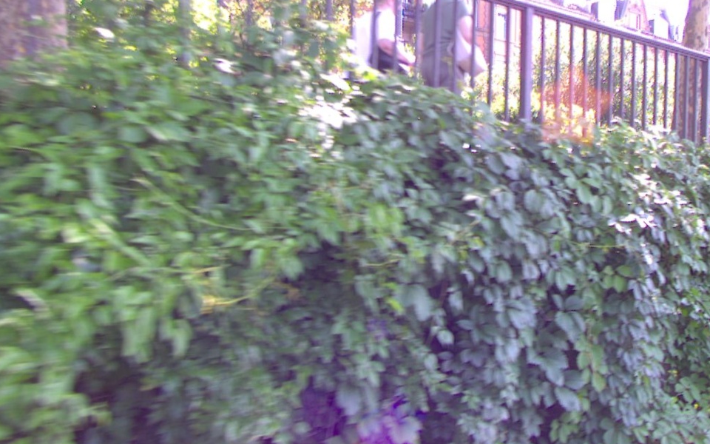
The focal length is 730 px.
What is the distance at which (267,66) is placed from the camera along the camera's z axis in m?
3.09

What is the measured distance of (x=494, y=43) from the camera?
3972mm

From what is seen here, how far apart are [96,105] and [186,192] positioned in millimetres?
409

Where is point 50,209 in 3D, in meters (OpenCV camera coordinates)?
(-0.85, -0.03, 2.17)

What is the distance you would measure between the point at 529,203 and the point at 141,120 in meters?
1.65

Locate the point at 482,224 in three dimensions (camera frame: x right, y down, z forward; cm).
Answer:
(54, 1, 306)

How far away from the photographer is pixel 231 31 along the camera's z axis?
3118 mm

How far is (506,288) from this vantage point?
10.4 ft

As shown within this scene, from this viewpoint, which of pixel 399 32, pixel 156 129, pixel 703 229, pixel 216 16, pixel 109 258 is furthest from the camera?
pixel 703 229

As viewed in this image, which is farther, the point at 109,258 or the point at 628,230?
the point at 628,230

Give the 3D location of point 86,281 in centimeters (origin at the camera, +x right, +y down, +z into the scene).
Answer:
(-67, 15, 193)

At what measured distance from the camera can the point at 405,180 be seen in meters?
3.11

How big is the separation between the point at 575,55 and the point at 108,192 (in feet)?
9.84

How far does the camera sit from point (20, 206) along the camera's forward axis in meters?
2.12

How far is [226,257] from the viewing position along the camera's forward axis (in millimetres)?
2379

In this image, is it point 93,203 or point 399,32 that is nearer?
point 93,203

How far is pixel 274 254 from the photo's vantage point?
2.32 meters

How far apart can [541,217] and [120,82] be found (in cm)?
183

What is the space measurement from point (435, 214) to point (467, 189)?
18cm

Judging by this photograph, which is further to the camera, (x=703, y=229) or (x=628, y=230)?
(x=703, y=229)

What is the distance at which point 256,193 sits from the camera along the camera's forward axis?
8.09 ft

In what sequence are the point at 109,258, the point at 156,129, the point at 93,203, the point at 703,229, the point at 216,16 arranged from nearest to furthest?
the point at 109,258
the point at 93,203
the point at 156,129
the point at 216,16
the point at 703,229

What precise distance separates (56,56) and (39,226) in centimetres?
61
